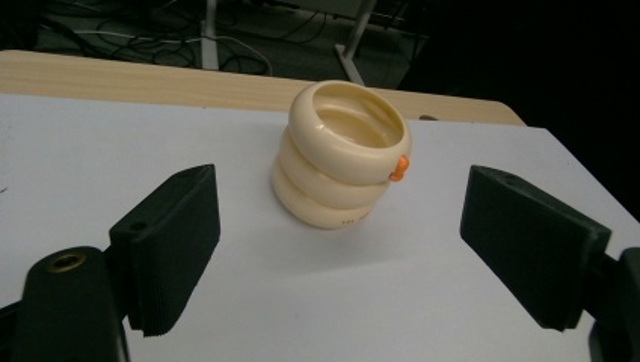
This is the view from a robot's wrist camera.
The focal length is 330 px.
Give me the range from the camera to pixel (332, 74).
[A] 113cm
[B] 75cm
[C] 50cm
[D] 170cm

D

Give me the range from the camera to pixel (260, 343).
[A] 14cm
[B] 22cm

B

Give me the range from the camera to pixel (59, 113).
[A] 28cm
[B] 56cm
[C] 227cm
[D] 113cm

A

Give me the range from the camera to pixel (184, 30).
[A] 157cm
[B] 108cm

A

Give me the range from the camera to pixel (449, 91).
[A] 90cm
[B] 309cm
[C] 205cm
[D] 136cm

D

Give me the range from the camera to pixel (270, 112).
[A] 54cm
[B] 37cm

B

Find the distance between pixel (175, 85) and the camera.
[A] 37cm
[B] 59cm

A

